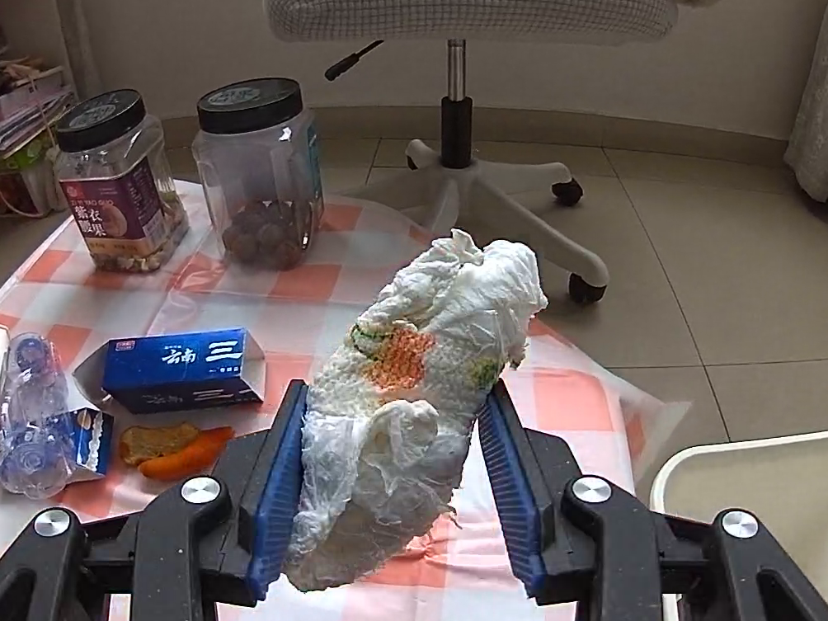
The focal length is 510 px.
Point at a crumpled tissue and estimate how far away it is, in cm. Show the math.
Pixel: (425, 383)
Endpoints: (319, 372), (470, 446)
Size in pixels = √((470 − 319)² + (446 − 372)²) = 168 px
Real size ≈ 3.7 cm
Depth = focal length × real size / size in pixels = 510 × 3.7 / 168 = 11.2 cm
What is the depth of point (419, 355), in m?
0.107
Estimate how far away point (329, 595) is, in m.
0.241
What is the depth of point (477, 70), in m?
1.208
